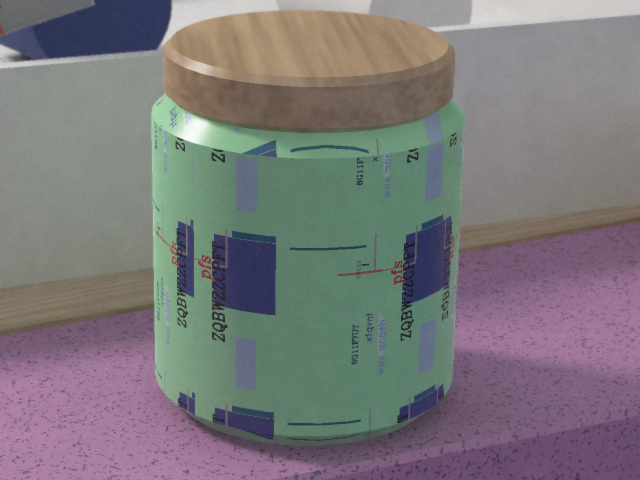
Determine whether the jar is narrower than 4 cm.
no

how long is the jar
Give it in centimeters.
~12.8 cm

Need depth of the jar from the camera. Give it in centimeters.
~45.0 cm

